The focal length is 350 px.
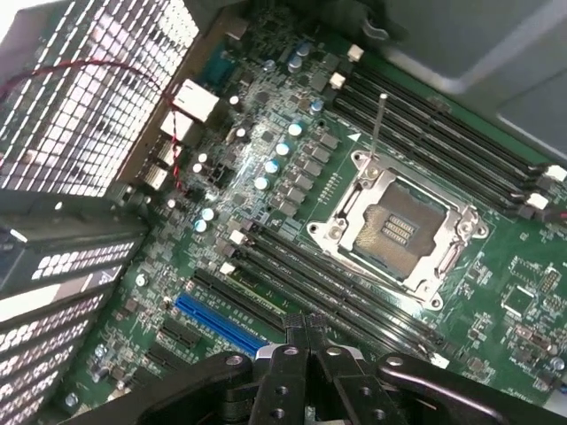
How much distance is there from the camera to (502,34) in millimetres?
164

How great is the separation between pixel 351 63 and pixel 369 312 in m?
0.16

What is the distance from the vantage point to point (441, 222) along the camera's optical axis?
0.23 meters

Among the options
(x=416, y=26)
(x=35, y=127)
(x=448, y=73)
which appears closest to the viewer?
(x=35, y=127)

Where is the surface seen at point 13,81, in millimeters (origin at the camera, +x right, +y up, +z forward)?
(-87, 44, 112)

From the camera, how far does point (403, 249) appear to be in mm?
231

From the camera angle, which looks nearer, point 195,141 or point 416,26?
point 416,26

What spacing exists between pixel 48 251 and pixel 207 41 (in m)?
0.15

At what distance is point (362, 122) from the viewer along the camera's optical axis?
0.755 feet

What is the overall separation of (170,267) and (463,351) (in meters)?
0.21

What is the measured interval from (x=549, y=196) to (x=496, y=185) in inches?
1.47

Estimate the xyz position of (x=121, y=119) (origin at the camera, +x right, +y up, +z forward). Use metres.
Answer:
(-0.084, 0.051, 0.182)

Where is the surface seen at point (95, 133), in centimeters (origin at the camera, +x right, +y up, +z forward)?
(-9.1, 4.1, 16.8)

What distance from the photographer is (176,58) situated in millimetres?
198

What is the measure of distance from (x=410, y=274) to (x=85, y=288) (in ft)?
0.67

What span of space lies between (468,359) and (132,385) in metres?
0.23

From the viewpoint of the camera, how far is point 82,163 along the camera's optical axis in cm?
17.3

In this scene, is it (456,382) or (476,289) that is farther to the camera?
(476,289)

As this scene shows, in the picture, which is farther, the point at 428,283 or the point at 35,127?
the point at 428,283

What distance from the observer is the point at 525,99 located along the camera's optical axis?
195mm

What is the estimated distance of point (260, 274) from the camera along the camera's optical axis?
0.778 feet

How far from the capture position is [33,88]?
125 millimetres

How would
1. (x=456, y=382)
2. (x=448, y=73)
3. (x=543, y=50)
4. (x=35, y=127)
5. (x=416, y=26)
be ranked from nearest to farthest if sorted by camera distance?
(x=456, y=382) → (x=35, y=127) → (x=543, y=50) → (x=416, y=26) → (x=448, y=73)
